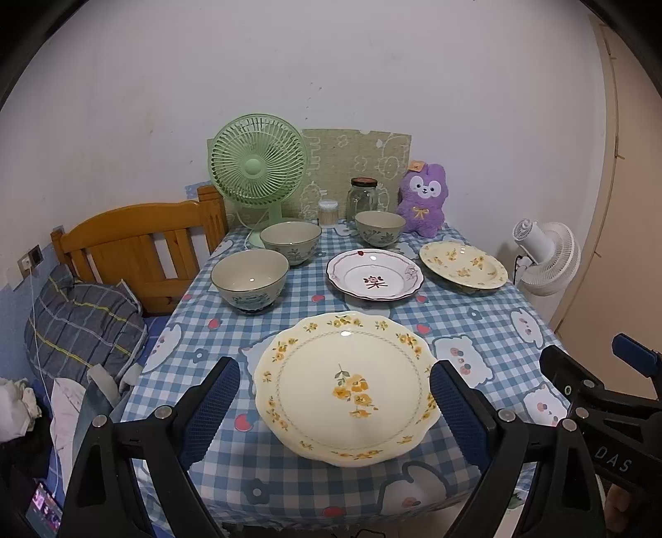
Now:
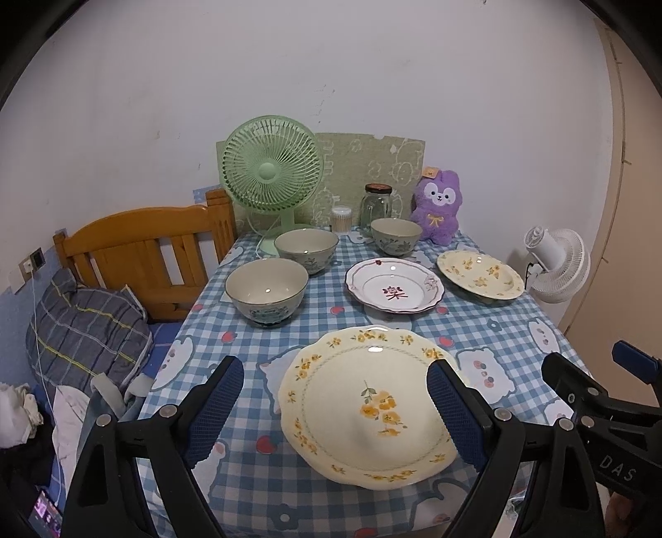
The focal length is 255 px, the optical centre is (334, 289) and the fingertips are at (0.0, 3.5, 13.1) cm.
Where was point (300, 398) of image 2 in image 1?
[276, 378]
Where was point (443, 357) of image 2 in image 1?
[417, 343]
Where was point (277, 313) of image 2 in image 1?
[258, 299]
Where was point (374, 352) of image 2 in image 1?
[347, 336]
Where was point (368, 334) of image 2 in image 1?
[344, 320]
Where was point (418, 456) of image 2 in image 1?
[387, 437]
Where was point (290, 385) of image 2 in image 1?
[266, 366]
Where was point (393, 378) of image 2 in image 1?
[366, 362]
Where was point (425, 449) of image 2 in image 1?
[394, 431]
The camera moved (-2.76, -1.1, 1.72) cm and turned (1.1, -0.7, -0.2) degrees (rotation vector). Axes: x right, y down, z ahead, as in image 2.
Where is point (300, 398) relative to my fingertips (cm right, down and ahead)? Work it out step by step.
Match in image 1: (276, 378)
Lens distortion: too large to triangulate
Depth: about 26.2 cm
Right of the camera: about -3.7 cm
Down from the camera: about 12.1 cm
From the fingertips = (right, down, depth) - fingertips = (-3.7, 12.1, 26.2) - (0.0, 3.5, 13.1) = (-3.7, 8.6, 13.1) cm
Between the fingers? no
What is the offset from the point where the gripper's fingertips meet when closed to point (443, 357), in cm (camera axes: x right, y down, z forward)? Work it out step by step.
Match in image 1: (417, 343)
Lens distortion: too large to triangulate
Depth: about 29.0 cm
Right of the camera: about 13.7 cm
Down from the camera: about 8.5 cm
From the fingertips = (right, down, depth) - fingertips = (13.7, 8.5, 29.0) - (0.0, 3.5, 13.1) = (13.7, 5.0, 15.9) cm
Between the fingers? no
